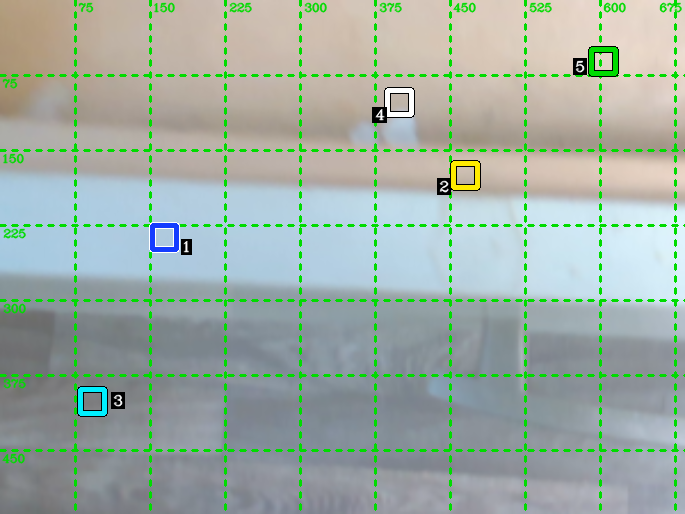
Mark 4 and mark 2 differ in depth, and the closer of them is mark 2.
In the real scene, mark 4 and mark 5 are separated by 6.0 centimeters, point to point.
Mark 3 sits 105.1 centimeters from the camera.
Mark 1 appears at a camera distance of 20.5 centimeters.
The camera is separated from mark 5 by 31.2 centimeters.
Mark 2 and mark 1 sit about 5.8 centimeters from each other.
